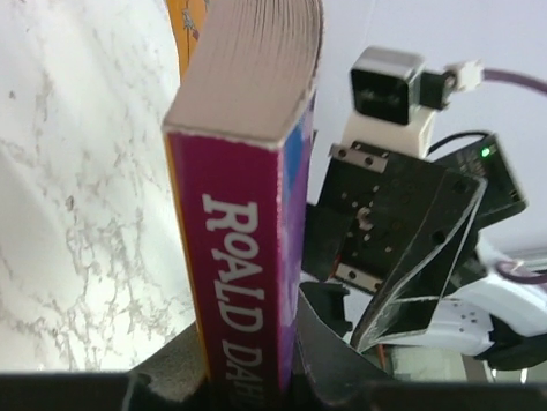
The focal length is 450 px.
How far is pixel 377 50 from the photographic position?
0.966ft

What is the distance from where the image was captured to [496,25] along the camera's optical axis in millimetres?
636

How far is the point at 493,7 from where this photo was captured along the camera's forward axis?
62.3 centimetres

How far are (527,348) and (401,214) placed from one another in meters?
0.359

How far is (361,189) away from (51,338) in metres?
0.230

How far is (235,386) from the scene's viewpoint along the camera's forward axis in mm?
75

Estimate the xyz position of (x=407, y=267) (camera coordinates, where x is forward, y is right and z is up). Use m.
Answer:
(0.251, 0.075, -0.034)

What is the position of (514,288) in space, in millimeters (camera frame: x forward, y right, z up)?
(457, 244, -84)

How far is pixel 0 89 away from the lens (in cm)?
29.0

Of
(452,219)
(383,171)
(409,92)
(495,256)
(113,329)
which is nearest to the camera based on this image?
(452,219)

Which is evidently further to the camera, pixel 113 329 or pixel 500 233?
pixel 500 233

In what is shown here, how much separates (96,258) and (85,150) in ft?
0.288

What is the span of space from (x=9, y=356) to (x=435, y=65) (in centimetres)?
64.3

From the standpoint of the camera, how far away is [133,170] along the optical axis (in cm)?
43.4

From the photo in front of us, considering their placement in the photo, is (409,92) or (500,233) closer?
(409,92)

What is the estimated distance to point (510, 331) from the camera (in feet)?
1.769

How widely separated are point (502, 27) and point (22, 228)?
2.114 feet

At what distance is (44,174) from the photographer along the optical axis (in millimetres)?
314

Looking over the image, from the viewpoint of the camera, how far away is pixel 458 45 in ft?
2.151

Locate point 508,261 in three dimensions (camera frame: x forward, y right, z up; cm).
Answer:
(46.8, 24.4, -5.8)

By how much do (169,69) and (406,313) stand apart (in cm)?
42.2

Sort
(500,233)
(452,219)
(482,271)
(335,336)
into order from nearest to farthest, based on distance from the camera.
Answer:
(335,336), (452,219), (482,271), (500,233)

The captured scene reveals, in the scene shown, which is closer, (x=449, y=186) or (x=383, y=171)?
(x=449, y=186)
